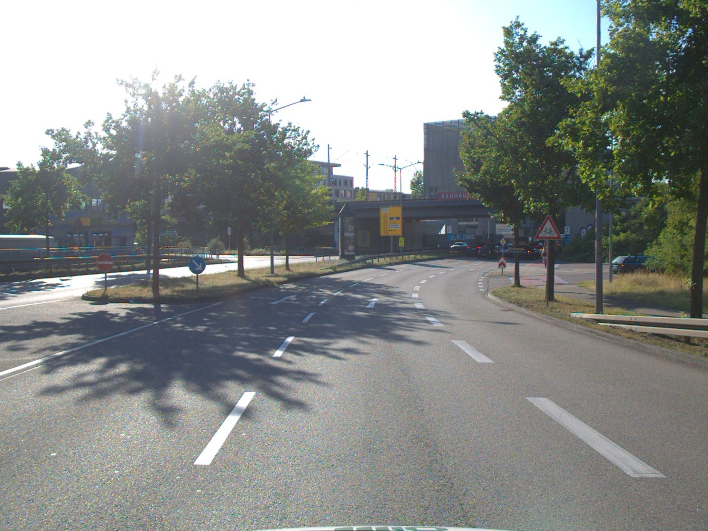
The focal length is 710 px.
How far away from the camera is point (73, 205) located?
39.4 metres

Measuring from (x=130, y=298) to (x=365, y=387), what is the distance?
15.7m

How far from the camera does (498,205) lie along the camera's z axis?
111 ft

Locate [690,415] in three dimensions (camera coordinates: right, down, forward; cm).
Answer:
(345, 147, 734)

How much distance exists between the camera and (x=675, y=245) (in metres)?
39.7

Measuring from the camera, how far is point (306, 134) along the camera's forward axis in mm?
38628

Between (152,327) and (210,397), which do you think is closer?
(210,397)

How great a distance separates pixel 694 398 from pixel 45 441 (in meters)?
6.87

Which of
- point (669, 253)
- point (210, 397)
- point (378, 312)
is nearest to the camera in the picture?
point (210, 397)

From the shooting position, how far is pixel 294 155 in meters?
38.6

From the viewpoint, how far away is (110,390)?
8.16 m

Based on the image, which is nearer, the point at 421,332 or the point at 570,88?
the point at 570,88

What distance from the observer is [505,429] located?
667 cm

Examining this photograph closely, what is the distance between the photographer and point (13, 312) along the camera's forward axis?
17.9m

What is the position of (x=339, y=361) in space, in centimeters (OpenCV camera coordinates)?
(-23, 140, 1095)

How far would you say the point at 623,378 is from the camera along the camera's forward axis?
31.6 ft

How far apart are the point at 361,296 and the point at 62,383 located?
19.8 metres

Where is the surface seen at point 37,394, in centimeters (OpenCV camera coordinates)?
(-349, 136, 790)

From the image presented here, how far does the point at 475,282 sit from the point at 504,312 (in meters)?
19.8

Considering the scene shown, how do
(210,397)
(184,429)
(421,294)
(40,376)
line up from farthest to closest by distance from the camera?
(421,294)
(40,376)
(210,397)
(184,429)

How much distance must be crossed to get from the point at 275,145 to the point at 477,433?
30.7 m

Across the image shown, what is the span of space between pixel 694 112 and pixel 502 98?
10445mm

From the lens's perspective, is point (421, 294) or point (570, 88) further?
point (421, 294)
